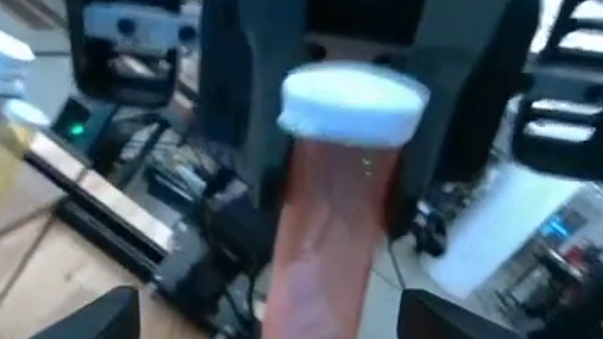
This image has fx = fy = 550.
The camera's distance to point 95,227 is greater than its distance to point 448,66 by 50.6 centimeters.
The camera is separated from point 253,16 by 17.4 centimeters.
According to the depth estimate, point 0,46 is 34.0 centimeters from the camera.
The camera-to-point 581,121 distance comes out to 17.5 centimeters.
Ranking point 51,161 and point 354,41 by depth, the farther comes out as point 51,161.
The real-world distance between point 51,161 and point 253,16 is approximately 66.6 centimeters.
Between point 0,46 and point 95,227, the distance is 37.1 centimeters.
